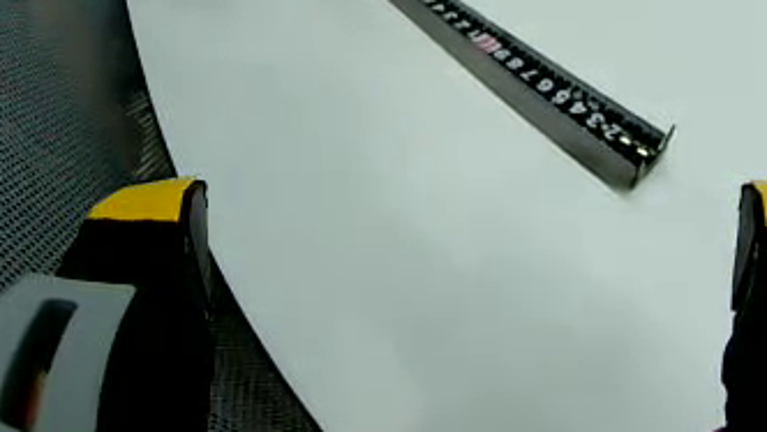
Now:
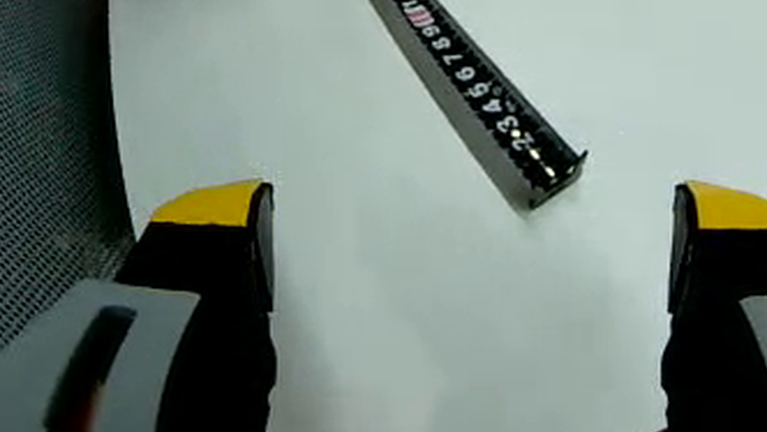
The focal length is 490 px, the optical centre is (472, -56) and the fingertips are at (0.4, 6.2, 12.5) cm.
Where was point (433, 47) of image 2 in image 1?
[509, 67]
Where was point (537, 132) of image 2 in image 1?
[623, 122]
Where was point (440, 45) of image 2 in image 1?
[514, 64]
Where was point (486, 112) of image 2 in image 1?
[574, 113]
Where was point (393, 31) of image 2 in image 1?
[461, 58]
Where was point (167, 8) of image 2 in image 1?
[209, 63]
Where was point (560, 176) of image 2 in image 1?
[652, 153]
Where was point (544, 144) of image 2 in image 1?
[631, 130]
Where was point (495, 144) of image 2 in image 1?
[592, 137]
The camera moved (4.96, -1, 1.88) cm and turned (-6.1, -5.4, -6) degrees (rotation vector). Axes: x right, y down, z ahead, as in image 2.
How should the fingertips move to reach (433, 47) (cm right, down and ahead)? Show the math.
Same point in image 1: (509, 67)
Lens distortion: small
Corrected for the turn = (509, 67) rotated by (6.1, 5.4, 6) degrees = (544, 19)
Shift in x = 544 − 433 = 111 px
Pixels from centre = 544 − 472 = 72 px
Depth = (focal length × move right − pixels from centre × move ahead) / shift = (490 × 4.96 − 72 × 1.88) / 111 = (2430.4 − 135.36) / 111 = 2295.04 / 111 = 20.7 cm
Right of the camera = (x − centre x) × depth / focal length = (433 − 472) × 20.7 / 490 = -1.6 cm
Down from the camera = (y − centre y) × depth / focal length = (47 − (-56)) × 20.7 / 490 = 4.4 cm
Offset = (right, down, depth) − fingertips = (-1.6, 4.4, 20.7) − (0.4, 6.2, 12.5) = (-2.0, -1.8, 8.2) cm
Between the fingers? no
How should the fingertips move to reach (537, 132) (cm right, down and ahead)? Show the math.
Same point in image 1: (623, 122)
Lens distortion: noticeable, but triangulation still works here
Corrected for the turn = (623, 122) rotated by (6.1, 5.4, 6) degrees = (652, 87)
Shift in x = 652 − 537 = 115 px
Pixels from centre = 652 − 472 = 180 px
Depth = (focal length × move right − pixels from centre × move ahead) / shift = (490 × 4.96 − 180 × 1.88) / 115 = (2430.4 − 338.4) / 115 = 2092 / 115 = 18.2 cm
Right of the camera ≈ 2.6 cm
Down from the camera ≈ 7.4 cm
Offset = (right, down, depth) − fingertips = (2.6, 7.4, 18.2) − (0.4, 6.2, 12.5) = (2.2, 1.2, 5.7) cm
Between the fingers? no
